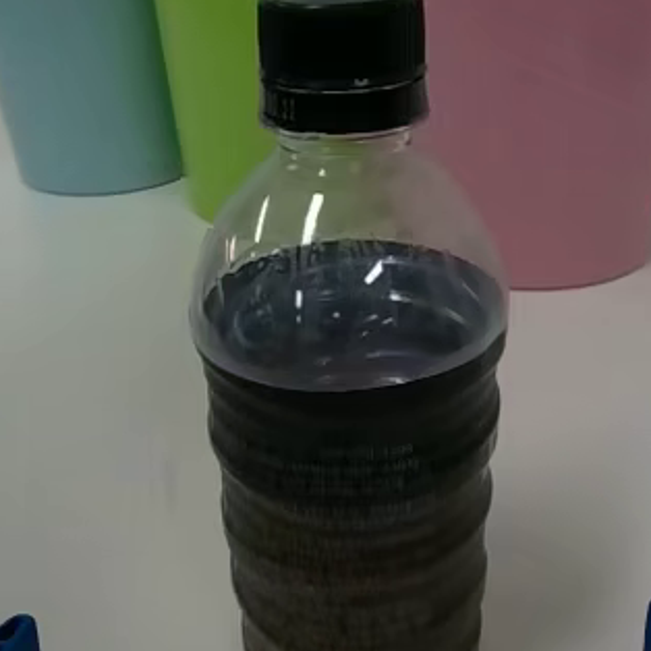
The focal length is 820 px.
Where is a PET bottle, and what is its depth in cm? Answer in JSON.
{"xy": [349, 376], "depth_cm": 15.4}
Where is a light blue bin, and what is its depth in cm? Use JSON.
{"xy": [57, 3], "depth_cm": 51.6}
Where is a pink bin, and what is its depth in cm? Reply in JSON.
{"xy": [564, 23], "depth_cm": 36.4}
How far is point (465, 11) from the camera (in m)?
0.375
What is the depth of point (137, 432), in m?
0.349
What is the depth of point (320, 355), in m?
0.154
